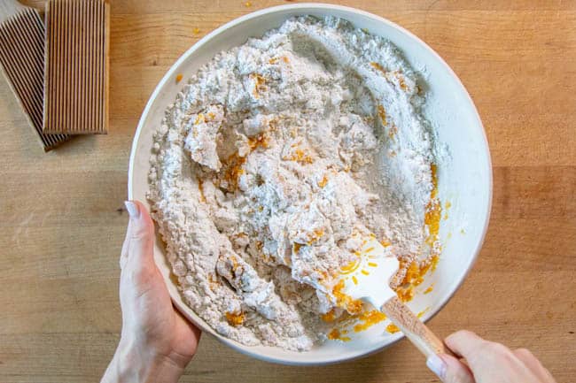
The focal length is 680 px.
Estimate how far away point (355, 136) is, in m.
0.66
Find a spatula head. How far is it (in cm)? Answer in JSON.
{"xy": [370, 273], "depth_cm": 61.9}
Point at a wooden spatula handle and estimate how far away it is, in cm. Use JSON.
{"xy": [414, 328], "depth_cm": 58.5}
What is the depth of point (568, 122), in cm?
69.5
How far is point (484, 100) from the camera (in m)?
0.69
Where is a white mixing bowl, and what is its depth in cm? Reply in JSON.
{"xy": [450, 171], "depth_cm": 65.5}
